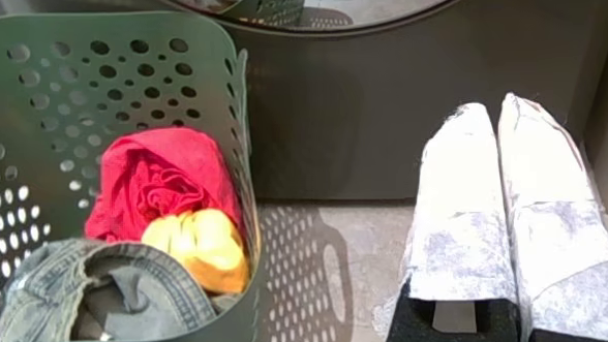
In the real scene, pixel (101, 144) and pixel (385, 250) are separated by 34.9 centimetres, point to point.
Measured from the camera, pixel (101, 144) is 78.8 centimetres away.
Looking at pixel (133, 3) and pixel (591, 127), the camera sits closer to pixel (133, 3).
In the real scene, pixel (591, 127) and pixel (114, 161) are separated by 58.7 centimetres, point to point.
